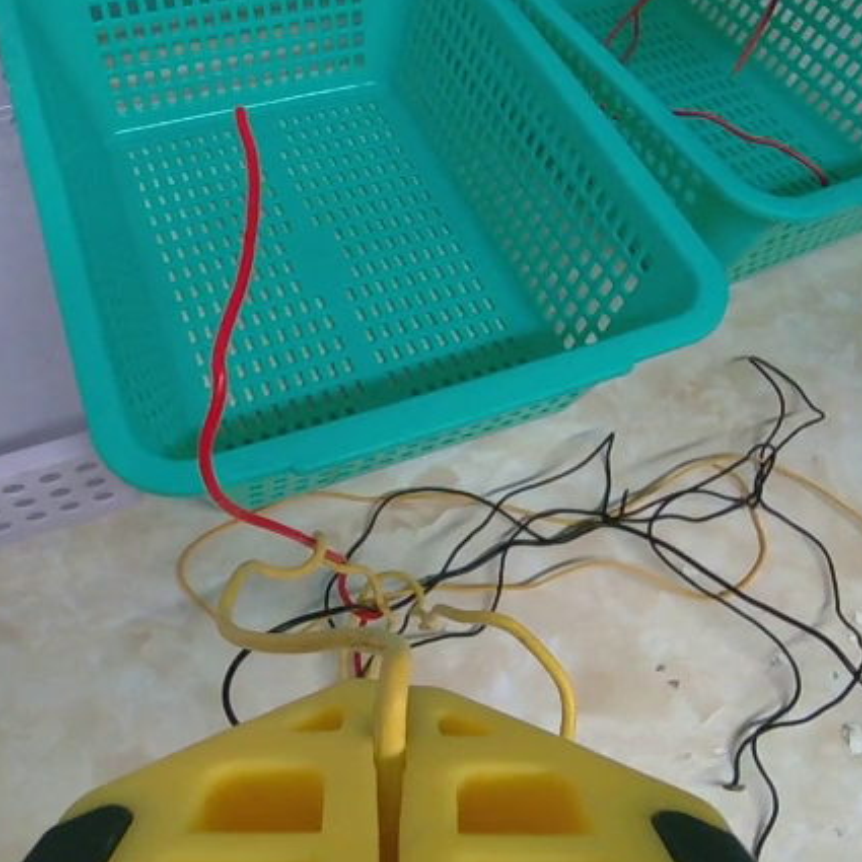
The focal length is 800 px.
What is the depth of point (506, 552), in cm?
37.7
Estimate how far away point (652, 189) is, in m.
0.357
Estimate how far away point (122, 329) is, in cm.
34.1
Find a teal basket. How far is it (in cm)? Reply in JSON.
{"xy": [473, 254], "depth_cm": 46.6}
